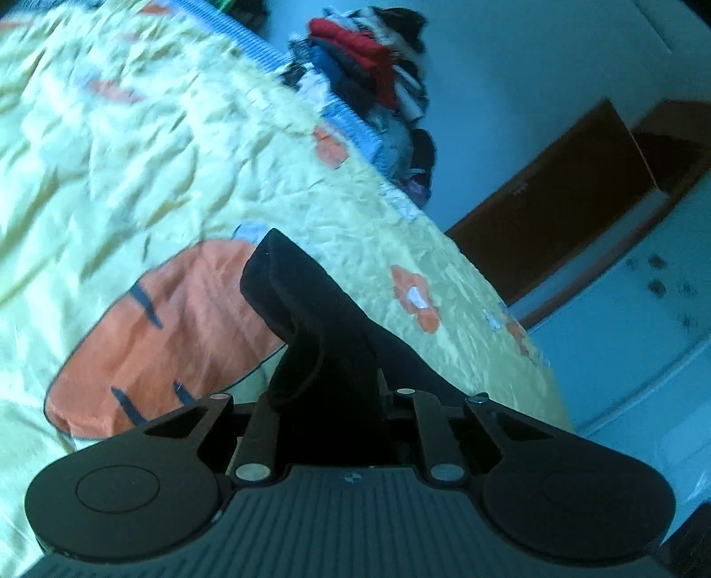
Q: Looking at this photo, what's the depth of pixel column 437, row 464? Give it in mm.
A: I'd say 61 mm.
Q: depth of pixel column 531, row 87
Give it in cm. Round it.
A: Close to 177 cm.
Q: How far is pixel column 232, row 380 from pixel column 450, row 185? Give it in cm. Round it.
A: ~244 cm
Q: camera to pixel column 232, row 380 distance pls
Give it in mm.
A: 167 mm.
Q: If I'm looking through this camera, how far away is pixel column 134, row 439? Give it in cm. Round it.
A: It's roughly 6 cm from the lens.
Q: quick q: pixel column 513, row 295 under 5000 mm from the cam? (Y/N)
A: Y
